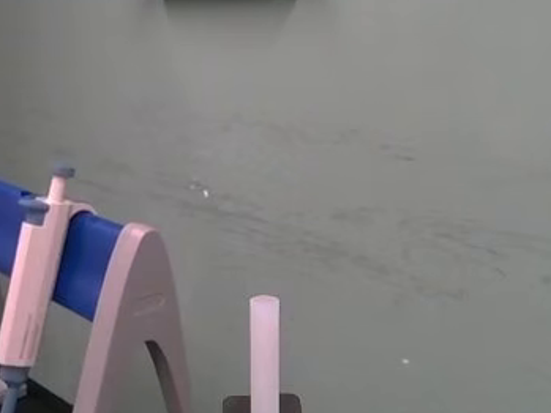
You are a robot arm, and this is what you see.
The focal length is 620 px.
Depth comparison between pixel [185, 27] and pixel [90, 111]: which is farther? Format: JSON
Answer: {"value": "pixel [90, 111]"}
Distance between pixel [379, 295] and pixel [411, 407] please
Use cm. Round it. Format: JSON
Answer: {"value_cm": 13}
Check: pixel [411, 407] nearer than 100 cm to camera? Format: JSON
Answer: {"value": true}
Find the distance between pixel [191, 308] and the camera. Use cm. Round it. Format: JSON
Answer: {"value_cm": 91}
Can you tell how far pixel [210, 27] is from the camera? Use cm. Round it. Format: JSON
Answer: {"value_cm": 82}
